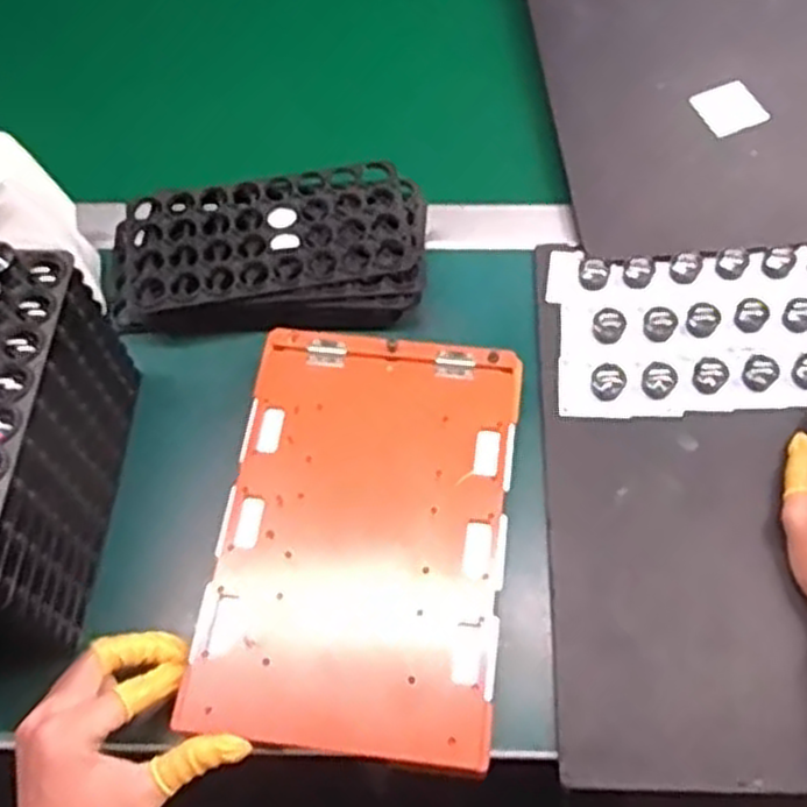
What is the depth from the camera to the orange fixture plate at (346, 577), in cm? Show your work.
Edges: (389, 338), (329, 756)
Real span across the view ≈ 24.9 cm
Span in pixels = √((389 - 329)² + (756 - 338)²) = 422 px
Focal length ≈ 900 px
Depth = focal length · real span / span in pixels = 900 · 24.9 / 422 = 53.1 cm
